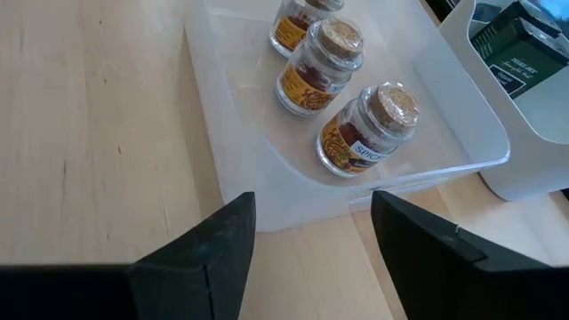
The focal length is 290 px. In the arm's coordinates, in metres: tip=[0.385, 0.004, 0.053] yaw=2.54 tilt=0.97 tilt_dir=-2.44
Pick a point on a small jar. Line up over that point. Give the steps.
Small jar: pixel (372, 125)
Where the gripper would land: (262, 250)
Gap right in the image ≈ 0.041 m
Gap up in the image ≈ 0.056 m
Image right, in the arm's axes = (cos(yaw), sin(yaw)) = (cos(2.54), sin(2.54)) = (-0.824, 0.566)
Image up, in the arm's axes = (-sin(yaw), cos(yaw)) = (-0.566, -0.824)
Move = gap right · image right + gap up · image up = 0.041 · (-0.824, 0.566) + 0.056 · (-0.566, -0.824) = (-0.065, -0.023) m
Goal = tip + move = (0.385, 0.004) + (-0.065, -0.023) = (0.320, -0.019) m
Length of the move = √((-0.065)² + (-0.023)²) = 0.069 m
Already lined up (within 0.02 m)? 0.069 ≥ 0.02, so no
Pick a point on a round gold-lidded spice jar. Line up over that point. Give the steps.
Round gold-lidded spice jar: pixel (300, 12)
Where the gripper would land: (262, 250)
Gap right in the image ≈ 0.004 m
Gap up in the image ≈ 0.151 m
Image right, in the arm's axes = (cos(yaw), sin(yaw)) = (cos(2.54), sin(2.54)) = (-0.824, 0.566)
Image up, in the arm's axes = (-sin(yaw), cos(yaw)) = (-0.566, -0.824)
Move = gap right · image right + gap up · image up = 0.004 · (-0.824, 0.566) + 0.151 · (-0.566, -0.824) = (-0.089, -0.122) m
Goal = tip + move = (0.385, 0.004) + (-0.089, -0.122) = (0.296, -0.118) m
Length of the move = √((-0.089)² + (-0.122)²) = 0.151 m
Already lined up (within 0.02 m)? 0.151 ≥ 0.02, so no
